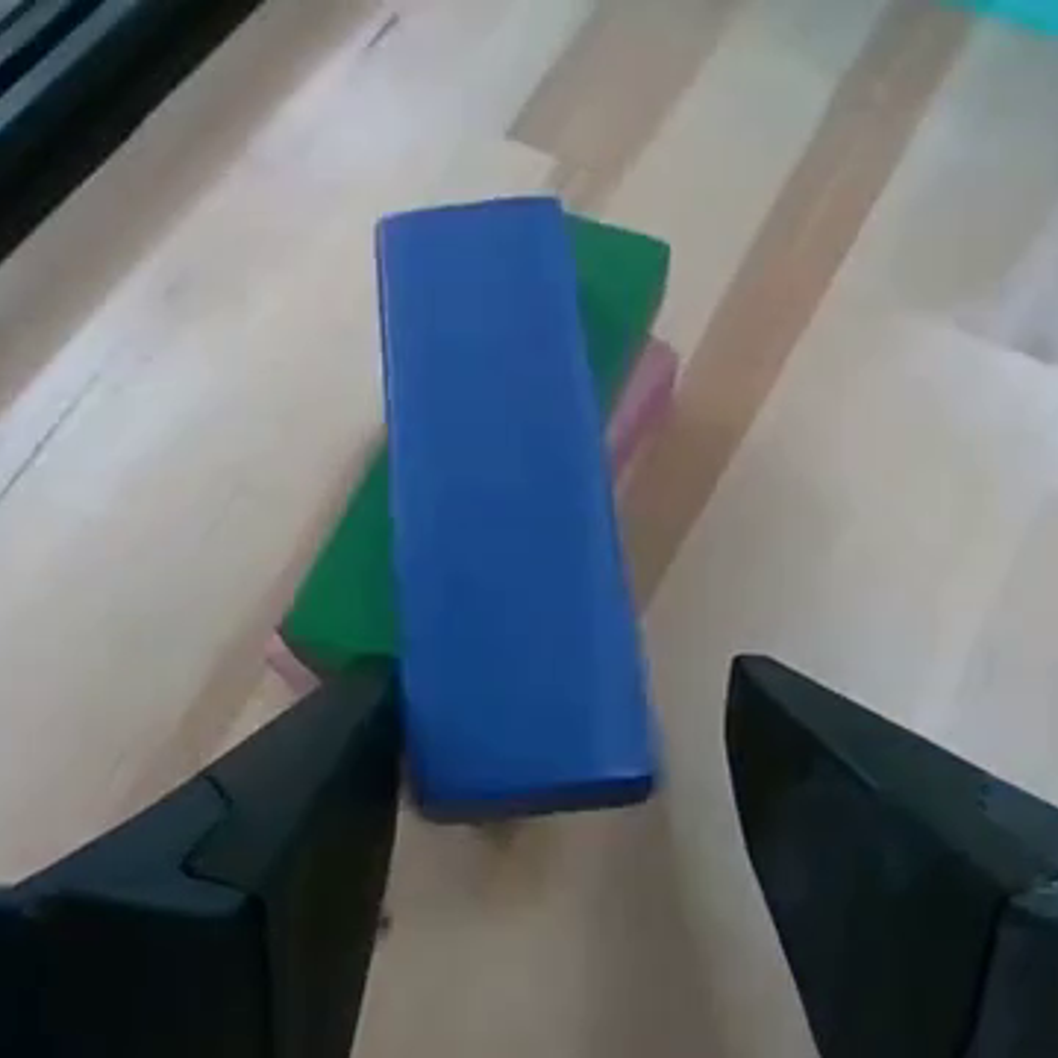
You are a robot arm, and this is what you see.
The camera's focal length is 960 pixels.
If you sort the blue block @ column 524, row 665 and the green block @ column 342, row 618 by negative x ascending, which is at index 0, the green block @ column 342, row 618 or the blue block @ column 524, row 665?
the blue block
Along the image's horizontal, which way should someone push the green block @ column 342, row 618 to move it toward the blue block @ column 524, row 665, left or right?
right
